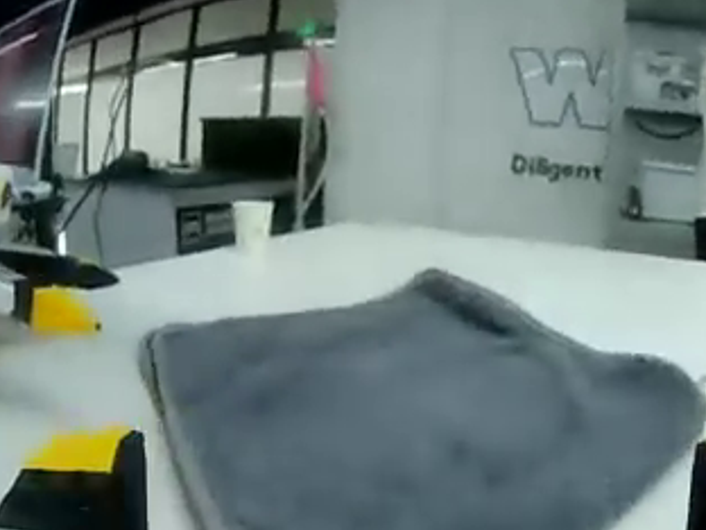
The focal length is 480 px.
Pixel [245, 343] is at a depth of 39.6 cm.
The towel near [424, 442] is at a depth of 27.1 cm.
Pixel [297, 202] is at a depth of 294.9 cm.
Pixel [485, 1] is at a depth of 249.6 cm.
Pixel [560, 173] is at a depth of 252.7 cm.
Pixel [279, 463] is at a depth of 24.5 cm.
